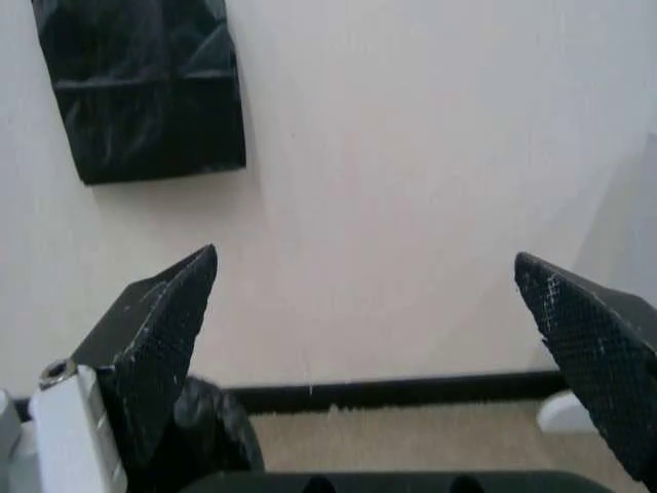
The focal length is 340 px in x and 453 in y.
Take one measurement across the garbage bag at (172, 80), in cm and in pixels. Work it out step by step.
Actual size: about 30.4 cm
Edges: (55, 93), (236, 73)
Apparent size = sqrt((236 - 55)^2 + (93 - 73)^2) = 182 px
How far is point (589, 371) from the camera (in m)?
0.087
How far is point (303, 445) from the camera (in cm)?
66.1
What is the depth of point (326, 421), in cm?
70.1
